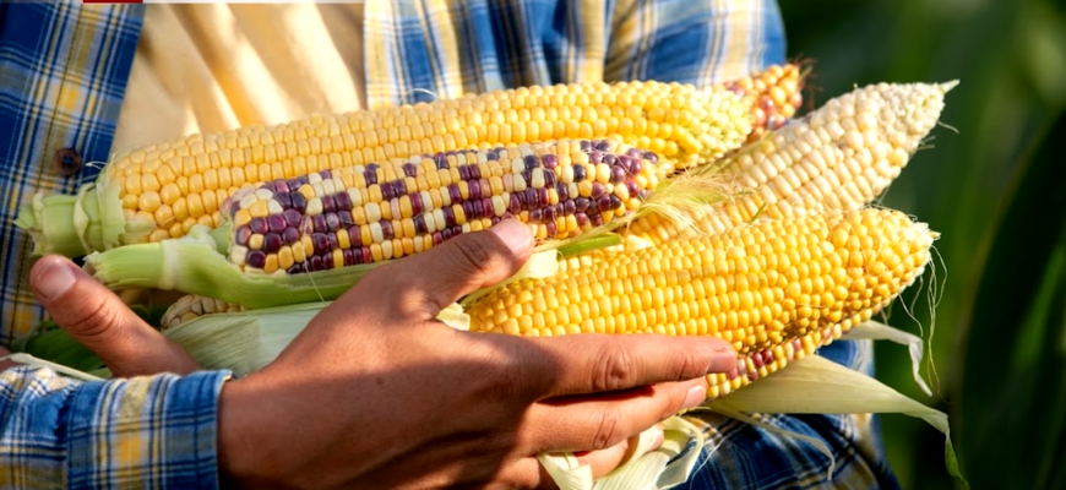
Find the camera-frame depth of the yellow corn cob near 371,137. 0.482 meters
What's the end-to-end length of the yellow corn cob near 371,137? 0.235 meters
